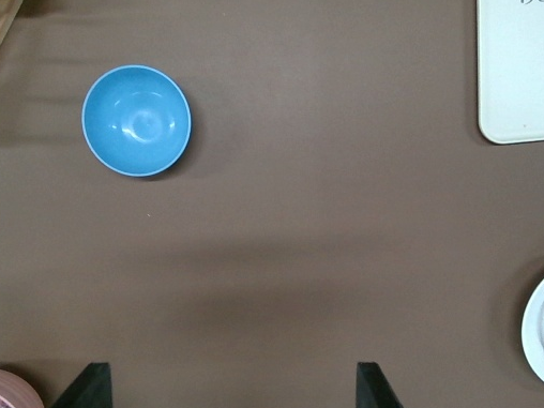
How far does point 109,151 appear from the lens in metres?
0.530

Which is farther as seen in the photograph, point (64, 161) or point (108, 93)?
point (64, 161)

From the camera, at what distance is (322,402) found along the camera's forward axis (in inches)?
24.24

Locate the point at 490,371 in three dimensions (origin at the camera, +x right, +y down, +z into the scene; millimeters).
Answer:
(327, 250, 618)

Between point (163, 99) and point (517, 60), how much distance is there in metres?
0.473

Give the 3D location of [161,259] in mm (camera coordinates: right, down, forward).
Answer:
(-158, 79, 584)

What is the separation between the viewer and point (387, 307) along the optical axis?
601 millimetres

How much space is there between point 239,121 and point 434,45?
278mm

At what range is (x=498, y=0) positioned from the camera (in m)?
0.554

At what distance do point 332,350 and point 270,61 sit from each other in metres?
0.418

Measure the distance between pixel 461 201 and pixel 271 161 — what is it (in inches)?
10.68

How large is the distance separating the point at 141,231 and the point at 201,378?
0.236m

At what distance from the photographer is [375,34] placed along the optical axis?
555 mm

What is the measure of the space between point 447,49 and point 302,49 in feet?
0.632

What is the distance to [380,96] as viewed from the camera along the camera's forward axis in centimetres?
56.5

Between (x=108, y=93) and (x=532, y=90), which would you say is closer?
(x=108, y=93)

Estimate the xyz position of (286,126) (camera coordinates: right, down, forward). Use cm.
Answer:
(1.9, -10.4, 56.7)

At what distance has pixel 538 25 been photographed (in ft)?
1.831

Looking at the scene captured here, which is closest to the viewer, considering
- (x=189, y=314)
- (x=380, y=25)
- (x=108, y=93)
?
(x=108, y=93)

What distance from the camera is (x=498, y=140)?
573mm

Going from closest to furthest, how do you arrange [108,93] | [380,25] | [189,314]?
[108,93], [380,25], [189,314]

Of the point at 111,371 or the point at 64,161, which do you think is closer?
the point at 64,161

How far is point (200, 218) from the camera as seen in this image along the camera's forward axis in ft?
1.897
